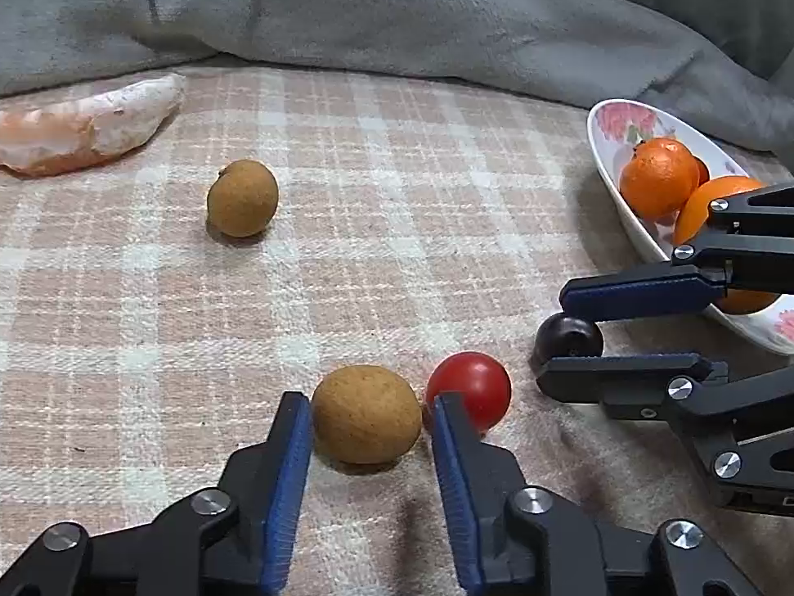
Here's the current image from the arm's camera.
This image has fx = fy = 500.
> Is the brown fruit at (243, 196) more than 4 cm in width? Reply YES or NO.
NO
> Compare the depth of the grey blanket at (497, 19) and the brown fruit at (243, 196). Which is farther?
The grey blanket.
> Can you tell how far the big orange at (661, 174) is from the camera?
Depth: 20.2 cm.
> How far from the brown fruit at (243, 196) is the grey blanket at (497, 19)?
approx 19.5 cm
